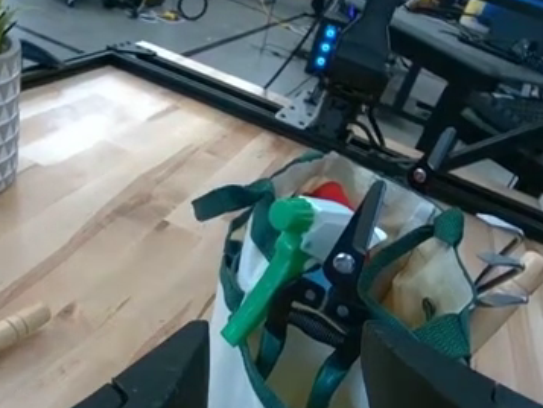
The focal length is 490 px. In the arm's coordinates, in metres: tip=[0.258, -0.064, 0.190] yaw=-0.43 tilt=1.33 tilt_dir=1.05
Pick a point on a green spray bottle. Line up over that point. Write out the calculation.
Green spray bottle: pixel (288, 255)
Spot straight below the gripper: below the picture
Gap right in the picture ~ 0.025 m
Gap up in the picture ~ 0.102 m
Picture right, in the arm's axes = (cos(yaw), sin(yaw)) = (cos(-0.43), sin(-0.43)) = (0.909, -0.417)
Picture up, in the arm's axes = (-sin(yaw), cos(yaw)) = (0.417, 0.909)
Move = gap right * picture right + gap up * picture up = 0.025 * (0.909, -0.417) + 0.102 * (0.417, 0.909) = (0.065, 0.082) m
New position = tip + move = (0.258, -0.064) + (0.065, 0.082) = (0.323, 0.018) m
Distance to move = sqrt(0.065**2 + 0.082**2) = 0.105 m
Already lined up (within 0.02 m)? 0.105 >= 0.02, so no
